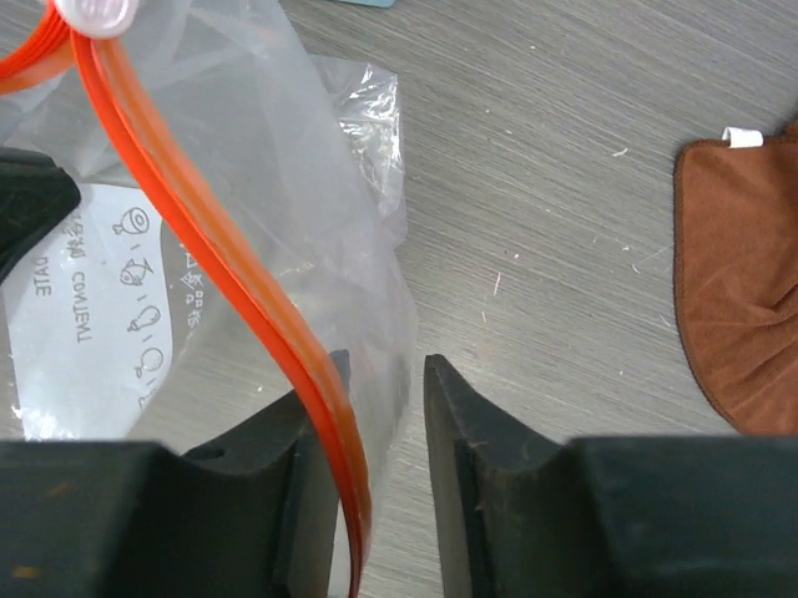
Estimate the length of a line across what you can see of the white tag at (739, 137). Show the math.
Physical size ≈ 2.8 cm
Opposite edges: (722, 137), (762, 137)
Size in pixels = 762 - 722 = 40 px
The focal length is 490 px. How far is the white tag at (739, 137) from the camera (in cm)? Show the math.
Distance from the camera = focal length * physical size / size in pixels = 490 * 2.8 / 40 = 34.3 cm
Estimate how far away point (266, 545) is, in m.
0.06
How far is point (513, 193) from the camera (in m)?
0.36
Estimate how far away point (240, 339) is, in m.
0.35
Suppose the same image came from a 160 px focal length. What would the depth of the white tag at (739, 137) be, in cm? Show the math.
Distance from the camera = focal length * physical size / size in pixels = 160 * 2.8 / 40 = 11.2 cm
